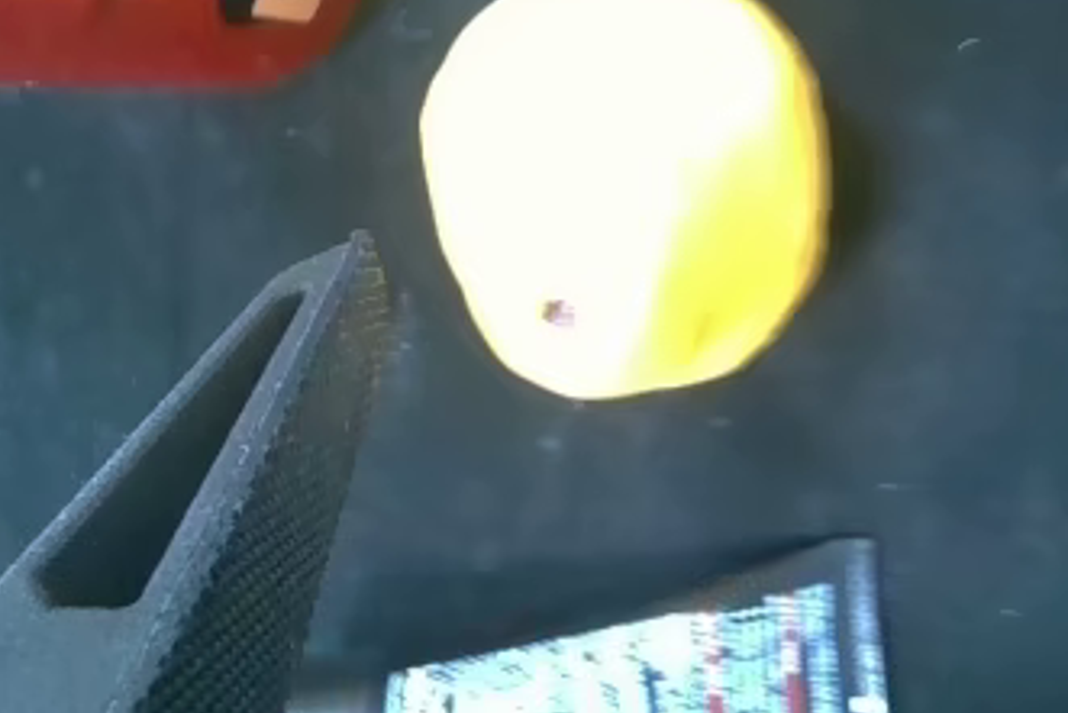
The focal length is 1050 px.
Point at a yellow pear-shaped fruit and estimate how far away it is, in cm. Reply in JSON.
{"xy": [621, 130], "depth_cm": 14.2}
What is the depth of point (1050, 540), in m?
0.203
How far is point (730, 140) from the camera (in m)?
0.146
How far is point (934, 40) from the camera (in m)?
0.188
